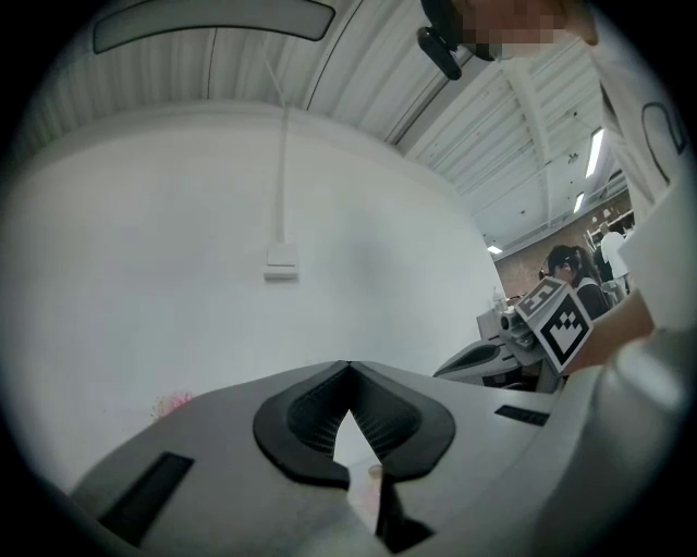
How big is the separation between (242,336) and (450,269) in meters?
0.995

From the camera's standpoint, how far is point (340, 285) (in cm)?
49.6

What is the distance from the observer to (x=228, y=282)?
1.164ft

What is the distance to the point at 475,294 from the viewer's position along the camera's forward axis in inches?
36.49

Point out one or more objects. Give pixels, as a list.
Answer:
- small bottle (375, 477)

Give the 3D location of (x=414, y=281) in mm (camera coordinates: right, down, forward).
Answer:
(273, 13, 661)

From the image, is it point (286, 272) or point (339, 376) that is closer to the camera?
point (339, 376)

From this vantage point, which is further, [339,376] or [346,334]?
[346,334]

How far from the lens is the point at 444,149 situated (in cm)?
131.6

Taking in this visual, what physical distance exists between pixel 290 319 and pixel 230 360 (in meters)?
0.173

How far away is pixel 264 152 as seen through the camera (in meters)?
0.551

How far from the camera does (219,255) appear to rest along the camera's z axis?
364 mm

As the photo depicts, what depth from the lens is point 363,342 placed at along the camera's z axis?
463 mm

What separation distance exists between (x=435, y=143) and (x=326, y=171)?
1.417 metres

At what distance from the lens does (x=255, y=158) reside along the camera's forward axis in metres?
0.521

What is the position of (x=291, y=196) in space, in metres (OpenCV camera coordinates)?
(-0.206, -0.292, 0.532)

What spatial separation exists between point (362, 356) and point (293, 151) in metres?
0.880

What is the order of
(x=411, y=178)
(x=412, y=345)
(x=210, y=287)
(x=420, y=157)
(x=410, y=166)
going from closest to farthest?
1. (x=210, y=287)
2. (x=412, y=345)
3. (x=411, y=178)
4. (x=410, y=166)
5. (x=420, y=157)
